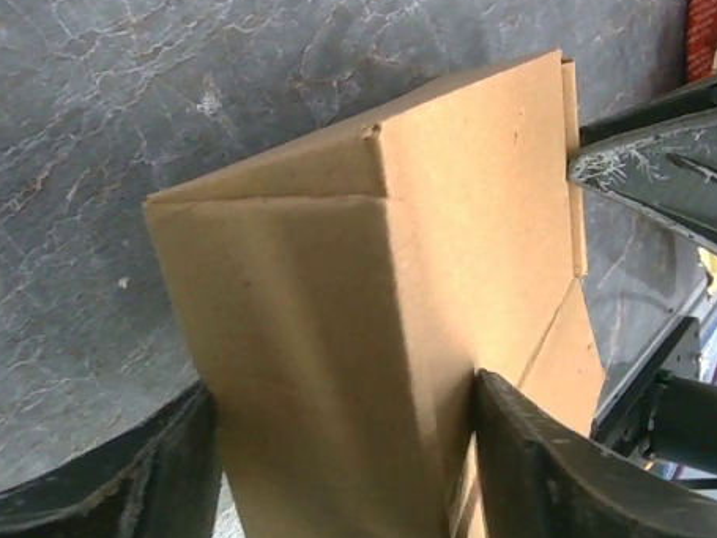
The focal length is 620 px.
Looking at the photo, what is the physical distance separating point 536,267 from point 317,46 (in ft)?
0.339

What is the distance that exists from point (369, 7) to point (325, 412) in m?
0.164

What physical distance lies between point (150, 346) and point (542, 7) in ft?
0.819

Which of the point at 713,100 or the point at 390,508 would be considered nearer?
the point at 390,508

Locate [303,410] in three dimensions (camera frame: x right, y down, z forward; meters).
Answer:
(-0.011, 0.028, 0.120)

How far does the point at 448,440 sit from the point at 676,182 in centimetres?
16.5

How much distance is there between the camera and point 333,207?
10.3cm

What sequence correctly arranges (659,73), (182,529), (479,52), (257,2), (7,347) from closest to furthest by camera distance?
1. (182,529)
2. (7,347)
3. (257,2)
4. (479,52)
5. (659,73)

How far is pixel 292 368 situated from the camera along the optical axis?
0.117 m

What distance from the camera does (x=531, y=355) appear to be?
0.189m

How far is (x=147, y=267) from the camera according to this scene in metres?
0.176

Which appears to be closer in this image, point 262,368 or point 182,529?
point 182,529

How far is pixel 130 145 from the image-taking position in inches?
6.66

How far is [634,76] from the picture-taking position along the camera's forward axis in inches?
15.45

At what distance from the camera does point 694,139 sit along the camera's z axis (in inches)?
8.84

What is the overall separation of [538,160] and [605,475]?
13.8cm

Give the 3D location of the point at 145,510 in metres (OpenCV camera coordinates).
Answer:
(-0.025, 0.028, 0.071)

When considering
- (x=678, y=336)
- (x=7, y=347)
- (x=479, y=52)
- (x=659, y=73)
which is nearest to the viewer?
(x=7, y=347)

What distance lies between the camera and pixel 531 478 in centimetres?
8.2

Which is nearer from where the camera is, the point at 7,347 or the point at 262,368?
the point at 262,368

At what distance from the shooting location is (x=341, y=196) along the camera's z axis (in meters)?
0.104

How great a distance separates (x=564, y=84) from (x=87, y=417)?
20.4 cm

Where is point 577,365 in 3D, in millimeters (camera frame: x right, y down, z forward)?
(89, 39, 249)
